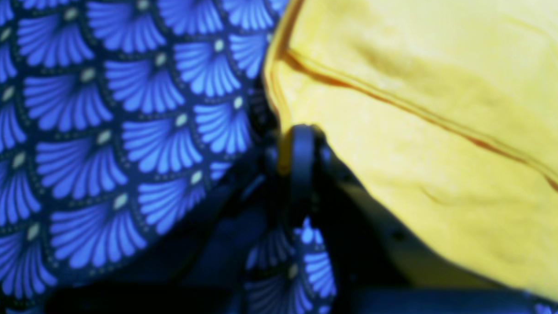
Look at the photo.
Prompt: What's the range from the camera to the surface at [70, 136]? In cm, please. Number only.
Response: 10.5

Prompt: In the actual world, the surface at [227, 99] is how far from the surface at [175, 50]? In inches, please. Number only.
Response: 1.3

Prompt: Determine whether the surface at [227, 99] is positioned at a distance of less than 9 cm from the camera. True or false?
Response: False.

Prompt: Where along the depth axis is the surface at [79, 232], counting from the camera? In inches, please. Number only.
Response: 4.0

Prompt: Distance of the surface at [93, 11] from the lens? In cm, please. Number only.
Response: 11.2

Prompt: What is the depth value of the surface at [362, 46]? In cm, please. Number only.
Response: 13.6

